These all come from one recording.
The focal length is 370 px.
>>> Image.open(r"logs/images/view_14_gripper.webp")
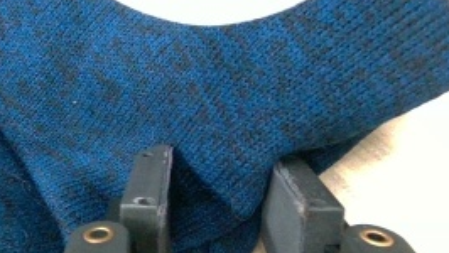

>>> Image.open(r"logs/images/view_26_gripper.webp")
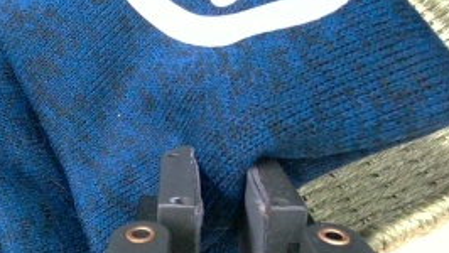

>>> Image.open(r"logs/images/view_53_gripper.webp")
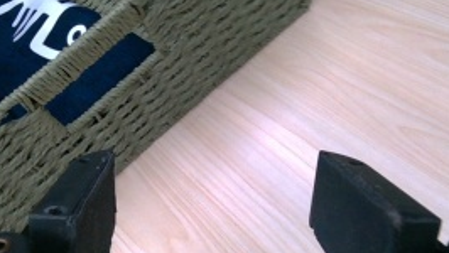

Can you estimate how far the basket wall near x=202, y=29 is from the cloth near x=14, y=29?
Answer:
about 7.3 in
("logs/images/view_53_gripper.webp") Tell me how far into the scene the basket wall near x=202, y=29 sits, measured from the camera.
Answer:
about 10.5 in
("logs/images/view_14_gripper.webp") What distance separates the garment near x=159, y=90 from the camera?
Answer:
about 3.4 in
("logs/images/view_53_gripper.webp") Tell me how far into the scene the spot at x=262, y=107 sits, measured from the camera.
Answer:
about 12.0 in
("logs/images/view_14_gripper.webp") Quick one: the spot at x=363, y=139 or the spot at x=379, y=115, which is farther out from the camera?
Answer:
the spot at x=363, y=139
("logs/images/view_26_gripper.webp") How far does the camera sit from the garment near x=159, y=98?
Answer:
about 4.8 in
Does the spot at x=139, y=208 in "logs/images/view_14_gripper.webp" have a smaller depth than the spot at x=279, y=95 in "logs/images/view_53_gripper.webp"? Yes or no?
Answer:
yes
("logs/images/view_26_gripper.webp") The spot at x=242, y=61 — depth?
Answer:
about 4.2 in
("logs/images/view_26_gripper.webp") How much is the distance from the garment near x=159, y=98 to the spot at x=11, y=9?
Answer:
about 3.9 in
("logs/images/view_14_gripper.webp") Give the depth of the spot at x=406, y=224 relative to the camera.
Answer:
about 4.3 in
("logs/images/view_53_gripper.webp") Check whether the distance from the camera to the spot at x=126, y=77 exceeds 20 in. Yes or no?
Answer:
no
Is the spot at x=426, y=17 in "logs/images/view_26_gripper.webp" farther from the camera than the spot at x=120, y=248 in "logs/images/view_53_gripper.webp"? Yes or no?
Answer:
yes
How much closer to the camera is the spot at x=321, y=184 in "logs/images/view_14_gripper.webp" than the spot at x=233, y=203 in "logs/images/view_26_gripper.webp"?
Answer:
0.8 in
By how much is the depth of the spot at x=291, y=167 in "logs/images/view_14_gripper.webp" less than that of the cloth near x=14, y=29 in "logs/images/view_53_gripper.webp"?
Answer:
9.4 in
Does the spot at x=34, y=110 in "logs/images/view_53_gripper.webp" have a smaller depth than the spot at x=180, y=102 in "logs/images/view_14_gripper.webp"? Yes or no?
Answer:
no
